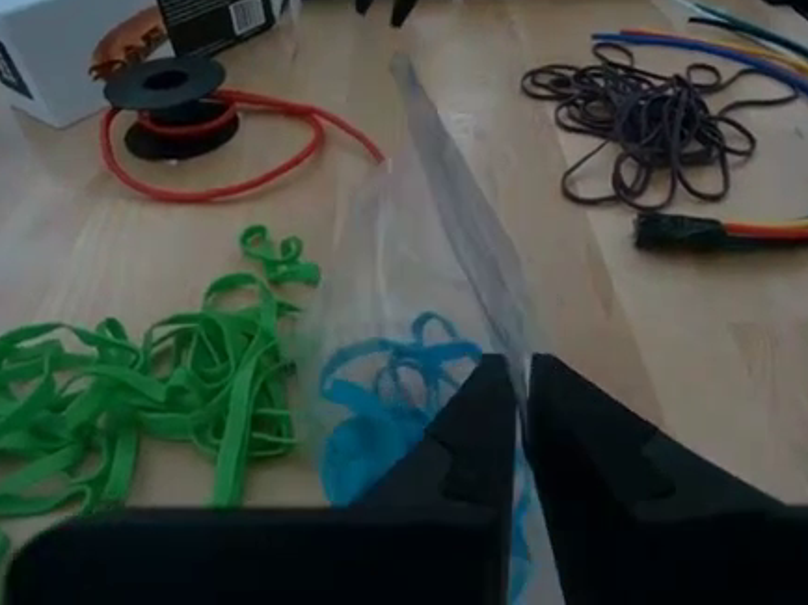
Prompt: which way sideways does the black spool need to go in the picture to line up with the gripper?
Response: right

Prompt: Which vertical direction in the frame moves the gripper away from the black spool?
Response: down

Prompt: Would the fingertips stop short of the black spool with the gripper advancing 49 cm?
Response: No

